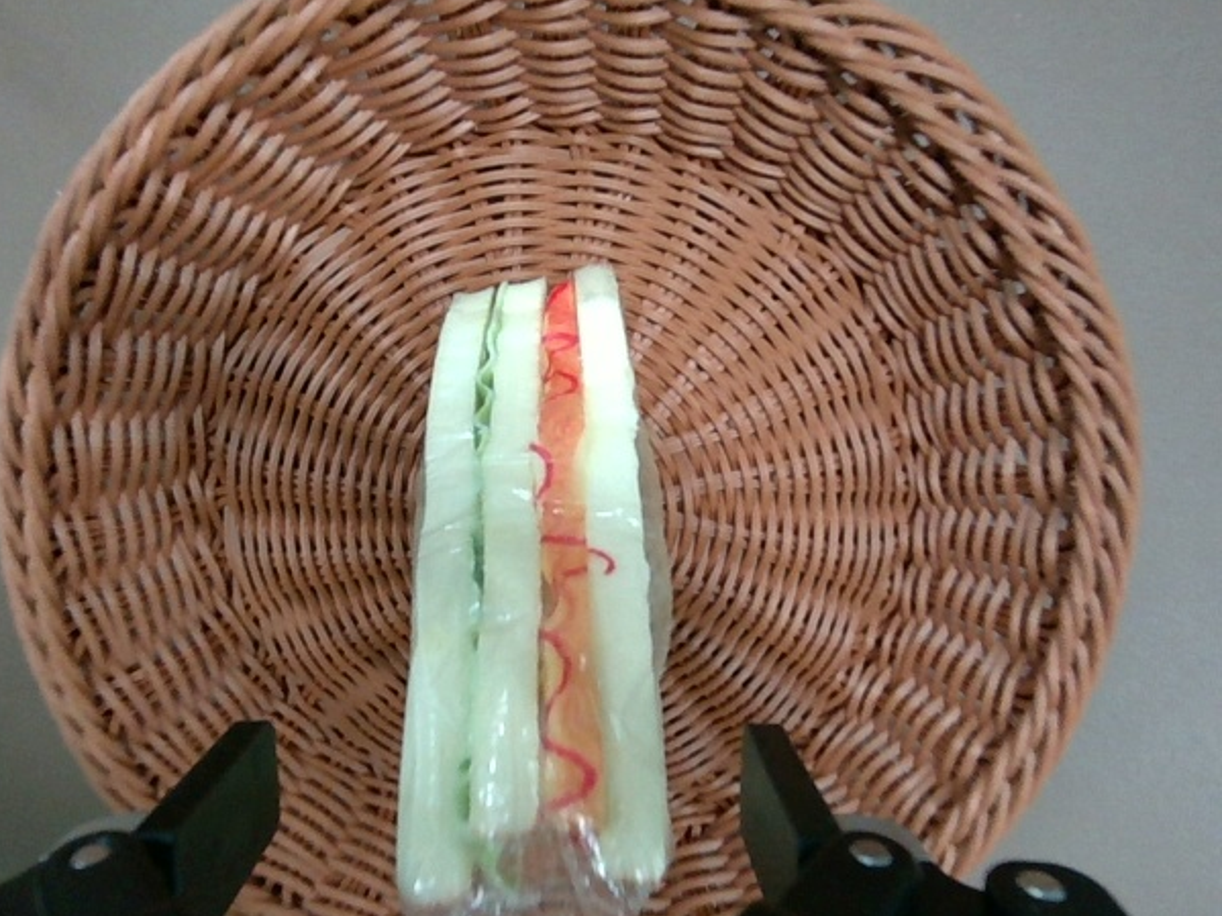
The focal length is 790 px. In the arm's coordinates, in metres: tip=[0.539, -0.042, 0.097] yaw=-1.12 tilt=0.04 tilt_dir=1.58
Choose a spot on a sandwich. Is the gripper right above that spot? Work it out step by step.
Sandwich: pixel (529, 596)
Going straight down, the gripper lands at: (516, 735)
Offset right in the picture ≈ 0.003 m
Offset up in the picture ≈ 0.030 m
Picture right, in the arm's axes = (cos(yaw), sin(yaw)) = (cos(-1.12), sin(-1.12)) = (0.436, -0.900)
Picture up, in the arm's axes = (-sin(yaw), cos(yaw)) = (0.900, 0.436)
Move = offset right * picture right + offset up * picture up = 0.003 * (0.436, -0.900) + 0.030 * (0.900, 0.436) = (0.028, 0.010) m
New position = tip + move = (0.539, -0.042) + (0.028, 0.010) = (0.567, -0.032) m
Length of the move = sqrt(0.028^2 + 0.010^2) = 0.030 m
Lined up (within 0.02 m)? 0.030 >= 0.02, so no
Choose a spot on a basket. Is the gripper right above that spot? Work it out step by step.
Basket: pixel (896, 392)
Going straight down, the gripper lands at: (516, 735)
Offset right in the picture ≈ 0.106 m
Offset up in the picture ≈ 0.066 m
Picture right, in the arm's axes = (cos(yaw), sin(yaw)) = (cos(-1.12), sin(-1.12)) = (0.436, -0.900)
Picture up, in the arm's axes = (-sin(yaw), cos(yaw)) = (0.900, 0.436)
Move = offset right * picture right + offset up * picture up = 0.106 * (0.436, -0.900) + 0.066 * (0.900, 0.436) = (0.106, -0.067) m
New position = tip + move = (0.539, -0.042) + (0.106, -0.067) = (0.645, -0.109) m
Length of the move = sqrt(0.106^2 + (-0.067)^2) = 0.125 m
Lined up (within 0.02 m)? 0.125 >= 0.02, so no
